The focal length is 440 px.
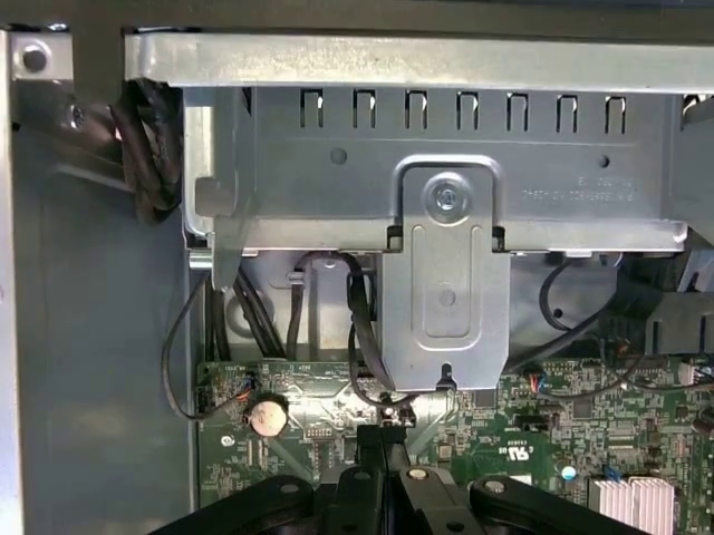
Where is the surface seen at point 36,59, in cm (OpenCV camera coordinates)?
(-6.8, -4.5, 9.3)

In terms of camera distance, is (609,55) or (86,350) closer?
(609,55)

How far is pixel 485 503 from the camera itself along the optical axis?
0.103 meters

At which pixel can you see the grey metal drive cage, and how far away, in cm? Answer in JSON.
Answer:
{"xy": [446, 201], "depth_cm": 16.3}

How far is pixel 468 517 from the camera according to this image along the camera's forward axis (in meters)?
0.088

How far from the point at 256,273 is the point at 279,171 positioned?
0.366ft

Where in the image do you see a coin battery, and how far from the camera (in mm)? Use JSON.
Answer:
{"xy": [266, 418], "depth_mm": 242}

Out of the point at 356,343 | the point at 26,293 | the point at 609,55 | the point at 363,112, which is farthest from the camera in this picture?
the point at 356,343

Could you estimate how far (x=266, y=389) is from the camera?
0.811 ft

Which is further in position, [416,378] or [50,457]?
[416,378]

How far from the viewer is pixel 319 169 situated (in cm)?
16.1

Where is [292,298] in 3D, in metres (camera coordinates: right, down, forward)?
(-0.036, 0.015, 0.260)

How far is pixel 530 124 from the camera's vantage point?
16.3 centimetres

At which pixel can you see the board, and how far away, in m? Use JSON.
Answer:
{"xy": [558, 414], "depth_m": 0.255}

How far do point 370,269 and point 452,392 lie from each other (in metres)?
0.111

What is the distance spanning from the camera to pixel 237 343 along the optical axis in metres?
0.262

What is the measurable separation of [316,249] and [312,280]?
96mm

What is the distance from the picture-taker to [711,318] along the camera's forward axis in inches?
7.04

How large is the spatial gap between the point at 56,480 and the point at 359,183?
132mm

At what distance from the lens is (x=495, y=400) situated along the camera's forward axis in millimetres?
253
